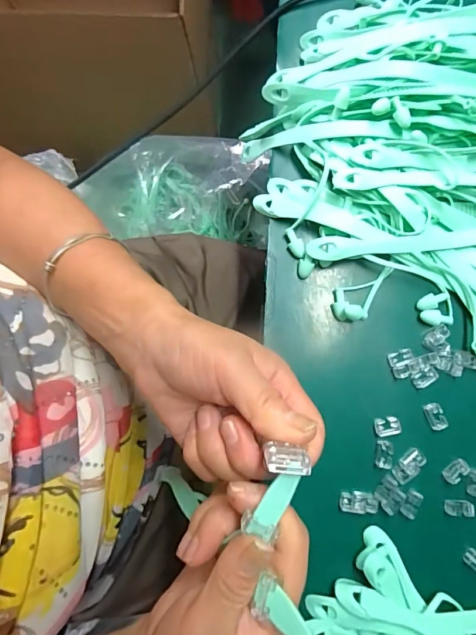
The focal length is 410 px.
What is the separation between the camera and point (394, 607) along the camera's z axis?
0.879 ft

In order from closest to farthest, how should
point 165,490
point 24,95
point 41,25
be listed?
point 165,490, point 41,25, point 24,95

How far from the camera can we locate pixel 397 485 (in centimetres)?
28.3

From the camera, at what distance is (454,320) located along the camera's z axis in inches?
11.46

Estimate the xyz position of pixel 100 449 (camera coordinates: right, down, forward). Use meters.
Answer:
(-0.095, 0.089, 0.308)

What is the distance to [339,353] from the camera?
0.300m

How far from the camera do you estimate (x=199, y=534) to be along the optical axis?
0.714 feet

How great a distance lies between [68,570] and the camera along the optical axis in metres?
0.276

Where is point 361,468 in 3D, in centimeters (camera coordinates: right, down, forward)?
(8.8, 10.2, 29.1)

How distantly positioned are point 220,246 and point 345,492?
29.9 centimetres

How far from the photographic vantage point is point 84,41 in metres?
0.626

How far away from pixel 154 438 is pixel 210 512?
6.34 inches

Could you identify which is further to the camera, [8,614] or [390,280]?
[390,280]

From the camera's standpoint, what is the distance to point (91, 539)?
1.002ft

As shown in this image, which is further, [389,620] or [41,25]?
[41,25]

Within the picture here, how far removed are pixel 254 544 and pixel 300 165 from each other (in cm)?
26.0

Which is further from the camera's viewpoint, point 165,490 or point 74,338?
point 165,490

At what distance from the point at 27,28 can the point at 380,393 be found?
28.98 inches

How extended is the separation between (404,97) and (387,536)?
0.306 m

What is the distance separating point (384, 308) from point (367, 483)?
123 mm

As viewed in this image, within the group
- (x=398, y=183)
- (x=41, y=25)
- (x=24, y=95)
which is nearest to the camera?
(x=398, y=183)

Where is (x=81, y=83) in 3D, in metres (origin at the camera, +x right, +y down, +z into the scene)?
(-0.275, -0.423, 0.701)

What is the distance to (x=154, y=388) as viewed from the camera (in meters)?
0.238
